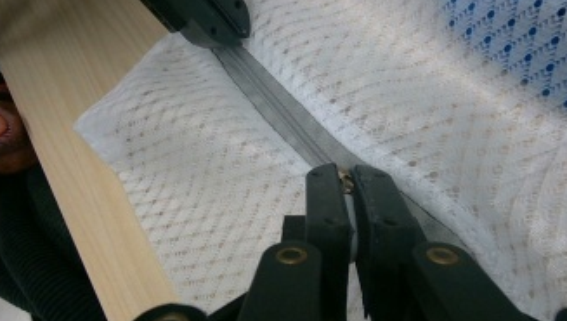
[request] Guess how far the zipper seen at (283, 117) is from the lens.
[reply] Approximately 14.1 cm.
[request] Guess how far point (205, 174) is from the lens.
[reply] Approximately 15.0 cm.
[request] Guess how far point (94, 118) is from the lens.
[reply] Approximately 16.2 cm.
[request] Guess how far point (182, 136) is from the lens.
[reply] Approximately 15.4 cm.
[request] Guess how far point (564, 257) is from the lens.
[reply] Approximately 9.4 cm.
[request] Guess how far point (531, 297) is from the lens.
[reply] Approximately 9.0 cm.
